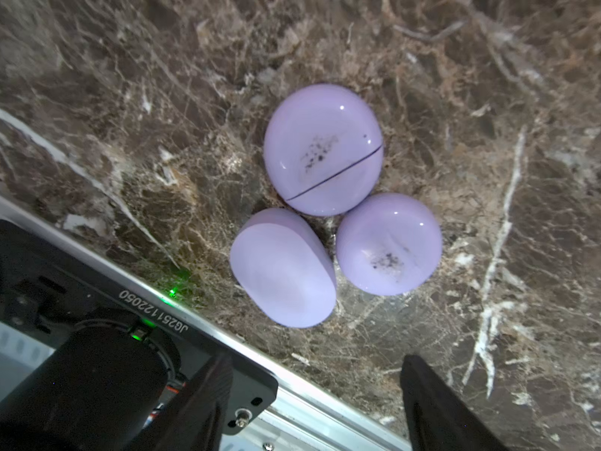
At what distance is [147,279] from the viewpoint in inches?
6.30

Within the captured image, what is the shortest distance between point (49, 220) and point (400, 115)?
194 mm

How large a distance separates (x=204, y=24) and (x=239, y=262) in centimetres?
9.2

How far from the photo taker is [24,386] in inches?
5.69

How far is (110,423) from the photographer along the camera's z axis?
0.483 feet

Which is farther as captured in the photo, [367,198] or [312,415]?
[312,415]

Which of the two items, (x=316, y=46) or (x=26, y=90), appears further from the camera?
(x=26, y=90)

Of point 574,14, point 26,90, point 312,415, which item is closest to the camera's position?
point 574,14

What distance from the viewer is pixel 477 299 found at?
0.139 meters

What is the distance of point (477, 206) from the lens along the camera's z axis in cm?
11.8

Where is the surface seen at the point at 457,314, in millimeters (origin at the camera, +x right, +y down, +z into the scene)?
(94, 49, 144)

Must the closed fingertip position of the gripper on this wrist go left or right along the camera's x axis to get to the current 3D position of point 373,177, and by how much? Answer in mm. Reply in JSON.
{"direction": "right", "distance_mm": 24}

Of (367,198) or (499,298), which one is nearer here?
(367,198)

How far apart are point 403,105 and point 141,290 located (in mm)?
178

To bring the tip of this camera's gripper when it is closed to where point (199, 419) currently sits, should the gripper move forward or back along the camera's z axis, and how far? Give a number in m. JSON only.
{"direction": "back", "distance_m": 0.022}

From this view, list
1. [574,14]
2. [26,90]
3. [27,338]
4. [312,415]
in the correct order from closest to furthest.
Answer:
[574,14] < [26,90] < [27,338] < [312,415]

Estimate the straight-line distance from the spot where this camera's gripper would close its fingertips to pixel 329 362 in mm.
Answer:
88

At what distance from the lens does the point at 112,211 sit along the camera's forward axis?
143 millimetres

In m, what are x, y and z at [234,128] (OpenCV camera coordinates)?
(-0.030, -0.041, 0.117)

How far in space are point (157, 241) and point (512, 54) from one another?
18.6 centimetres

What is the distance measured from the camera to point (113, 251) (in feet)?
0.507

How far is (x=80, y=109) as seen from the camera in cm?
12.2

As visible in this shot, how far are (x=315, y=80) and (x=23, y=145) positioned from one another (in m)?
0.147

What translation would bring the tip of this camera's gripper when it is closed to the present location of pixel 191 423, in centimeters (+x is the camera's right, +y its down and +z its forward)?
(-3.4, -0.1, -2.6)

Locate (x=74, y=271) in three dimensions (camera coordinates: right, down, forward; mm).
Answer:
(-130, 25, 154)

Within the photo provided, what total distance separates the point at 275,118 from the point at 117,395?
0.557ft

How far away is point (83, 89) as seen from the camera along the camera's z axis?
118 millimetres
